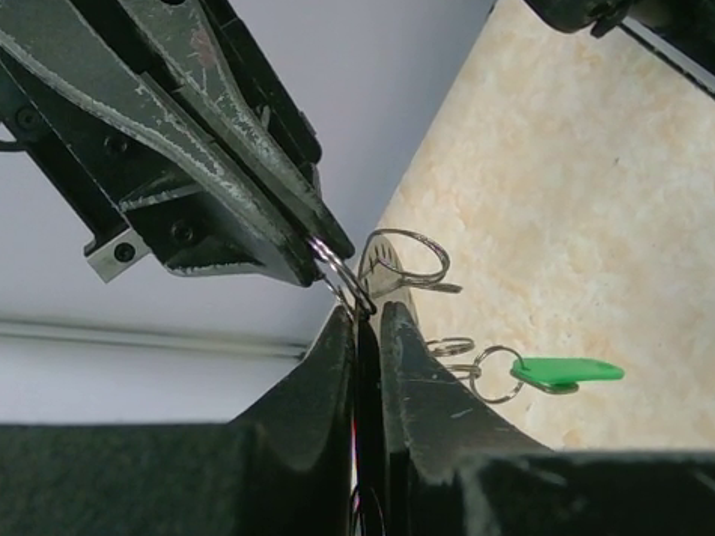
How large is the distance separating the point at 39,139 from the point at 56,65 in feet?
0.141

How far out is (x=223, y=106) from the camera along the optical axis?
0.454 ft

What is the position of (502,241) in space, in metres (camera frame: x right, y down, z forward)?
(0.149, -0.027, 0.666)

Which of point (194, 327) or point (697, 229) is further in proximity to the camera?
point (194, 327)

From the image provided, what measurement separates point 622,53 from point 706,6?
0.310ft

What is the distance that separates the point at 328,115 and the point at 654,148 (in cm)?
44.1

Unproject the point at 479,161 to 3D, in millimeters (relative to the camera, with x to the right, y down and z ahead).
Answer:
(136, -118, 715)

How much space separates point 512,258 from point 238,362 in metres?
0.580

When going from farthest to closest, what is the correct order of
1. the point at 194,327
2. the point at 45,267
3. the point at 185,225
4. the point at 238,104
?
1. the point at 194,327
2. the point at 45,267
3. the point at 185,225
4. the point at 238,104

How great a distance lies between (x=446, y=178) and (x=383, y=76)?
0.164m

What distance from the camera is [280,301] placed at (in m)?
1.054

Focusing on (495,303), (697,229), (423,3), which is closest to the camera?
(697,229)

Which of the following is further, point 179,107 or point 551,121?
point 551,121

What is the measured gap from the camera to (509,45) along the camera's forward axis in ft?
2.270

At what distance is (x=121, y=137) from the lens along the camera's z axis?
17.4cm

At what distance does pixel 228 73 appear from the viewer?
144 millimetres

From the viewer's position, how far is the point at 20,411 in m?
0.871

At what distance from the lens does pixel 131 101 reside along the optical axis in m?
0.143

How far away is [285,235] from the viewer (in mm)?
128

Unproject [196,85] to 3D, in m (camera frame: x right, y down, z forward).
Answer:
(-0.035, -0.040, 0.142)

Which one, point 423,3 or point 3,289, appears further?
point 3,289

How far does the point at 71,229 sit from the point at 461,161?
1.693 feet

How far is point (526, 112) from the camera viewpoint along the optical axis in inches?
25.78
